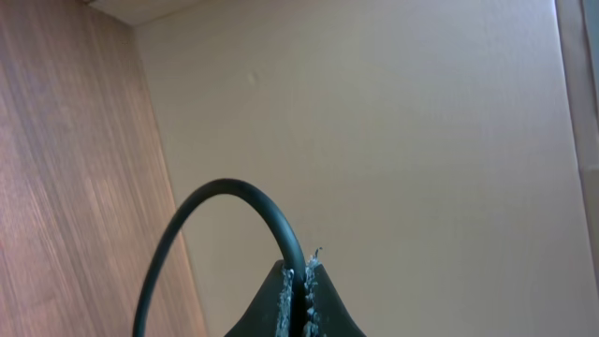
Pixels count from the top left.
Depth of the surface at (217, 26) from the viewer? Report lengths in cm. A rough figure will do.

60 cm

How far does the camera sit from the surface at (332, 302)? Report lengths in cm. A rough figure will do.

7 cm

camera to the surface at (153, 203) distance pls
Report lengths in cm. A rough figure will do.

59 cm

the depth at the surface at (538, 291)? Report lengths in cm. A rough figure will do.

50 cm

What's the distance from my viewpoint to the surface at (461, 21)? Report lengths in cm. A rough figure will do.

49 cm

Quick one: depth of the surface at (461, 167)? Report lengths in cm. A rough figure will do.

51 cm

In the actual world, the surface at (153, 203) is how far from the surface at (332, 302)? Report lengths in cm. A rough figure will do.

61 cm

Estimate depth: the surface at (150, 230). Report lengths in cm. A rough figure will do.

57 cm

